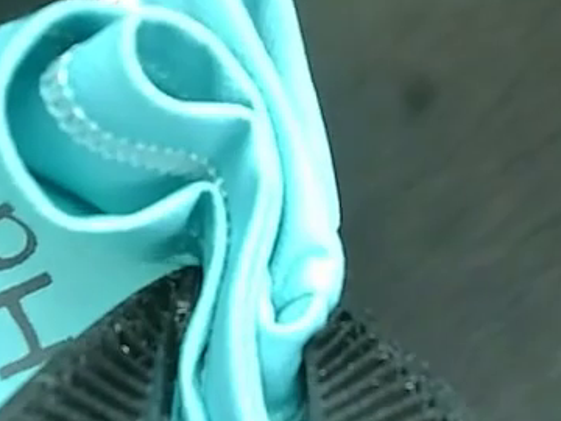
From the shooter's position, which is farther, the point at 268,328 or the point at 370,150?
the point at 370,150

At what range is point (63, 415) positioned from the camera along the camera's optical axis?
0.307 feet

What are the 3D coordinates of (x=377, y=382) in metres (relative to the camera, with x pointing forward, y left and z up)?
(0.101, -0.014, -0.024)

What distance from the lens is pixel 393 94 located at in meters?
0.180

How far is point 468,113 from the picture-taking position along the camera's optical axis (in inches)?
7.11

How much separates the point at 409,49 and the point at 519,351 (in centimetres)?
8.2

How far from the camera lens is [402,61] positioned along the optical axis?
0.594 ft

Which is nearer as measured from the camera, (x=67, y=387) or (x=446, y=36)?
(x=67, y=387)

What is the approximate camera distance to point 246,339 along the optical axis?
0.109m

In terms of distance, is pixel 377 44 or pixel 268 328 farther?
pixel 377 44

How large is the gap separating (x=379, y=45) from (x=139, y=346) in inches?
4.23

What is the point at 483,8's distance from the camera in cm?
18.3

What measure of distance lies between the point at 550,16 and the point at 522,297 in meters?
0.073

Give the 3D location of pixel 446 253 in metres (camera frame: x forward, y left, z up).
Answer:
(0.179, -0.042, -0.011)

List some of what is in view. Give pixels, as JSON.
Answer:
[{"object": "teal shirt", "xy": [2, 214]}]

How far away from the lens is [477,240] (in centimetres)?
17.9

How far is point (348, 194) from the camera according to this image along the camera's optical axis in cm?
17.8

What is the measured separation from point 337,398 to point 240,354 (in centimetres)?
1.7
